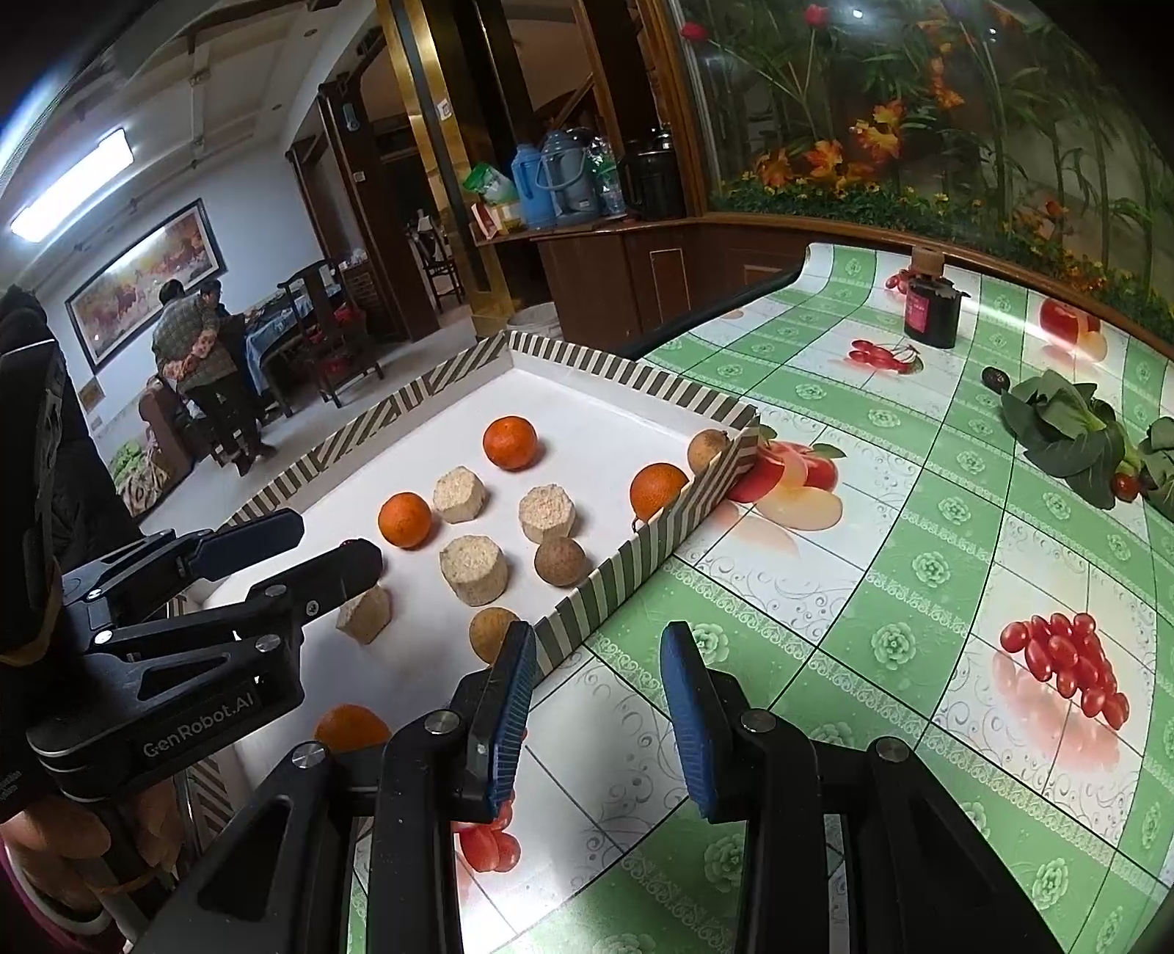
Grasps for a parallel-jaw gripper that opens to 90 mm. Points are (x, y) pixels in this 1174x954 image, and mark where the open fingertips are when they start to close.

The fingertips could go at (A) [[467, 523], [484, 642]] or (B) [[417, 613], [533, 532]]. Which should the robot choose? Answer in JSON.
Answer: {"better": "A", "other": "blocked"}

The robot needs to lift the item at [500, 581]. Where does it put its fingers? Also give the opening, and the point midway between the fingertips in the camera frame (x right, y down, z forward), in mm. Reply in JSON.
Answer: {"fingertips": [[470, 530], [484, 630]], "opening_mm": 64, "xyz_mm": [-55, 26, 211]}

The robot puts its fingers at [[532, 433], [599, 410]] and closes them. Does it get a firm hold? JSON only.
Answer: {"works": false, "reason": "finger_hits_object"}

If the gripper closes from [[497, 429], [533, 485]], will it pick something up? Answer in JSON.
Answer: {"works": true}

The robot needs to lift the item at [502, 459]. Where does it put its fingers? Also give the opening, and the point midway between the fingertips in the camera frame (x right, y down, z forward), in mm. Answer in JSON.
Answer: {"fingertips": [[478, 467], [549, 440]], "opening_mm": 46, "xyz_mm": [-46, -41, 269]}

